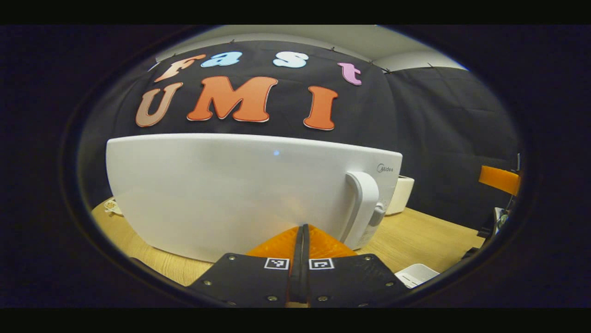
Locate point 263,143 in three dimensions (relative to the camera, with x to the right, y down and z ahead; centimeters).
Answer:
(-2.7, -2.4, 12.2)

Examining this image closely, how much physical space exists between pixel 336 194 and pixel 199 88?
2.441ft

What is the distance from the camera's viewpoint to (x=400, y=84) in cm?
60.4

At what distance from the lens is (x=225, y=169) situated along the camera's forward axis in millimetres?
120

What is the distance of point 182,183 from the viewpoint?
0.376 ft

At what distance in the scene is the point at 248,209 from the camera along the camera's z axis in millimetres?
135

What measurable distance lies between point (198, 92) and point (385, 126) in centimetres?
94.6

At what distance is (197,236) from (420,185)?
0.98m

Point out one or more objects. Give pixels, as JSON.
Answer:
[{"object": "white handle", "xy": [364, 208]}]

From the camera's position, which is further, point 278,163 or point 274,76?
point 274,76

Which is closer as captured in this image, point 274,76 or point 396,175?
point 396,175

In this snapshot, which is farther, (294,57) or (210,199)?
(294,57)

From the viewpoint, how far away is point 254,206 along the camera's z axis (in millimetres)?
135

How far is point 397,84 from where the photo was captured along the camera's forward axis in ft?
2.00

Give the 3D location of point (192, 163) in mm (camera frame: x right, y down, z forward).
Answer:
(-95, -5, 113)

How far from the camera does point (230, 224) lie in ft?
0.44

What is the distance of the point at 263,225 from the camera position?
142 mm

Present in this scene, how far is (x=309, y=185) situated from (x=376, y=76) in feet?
3.11
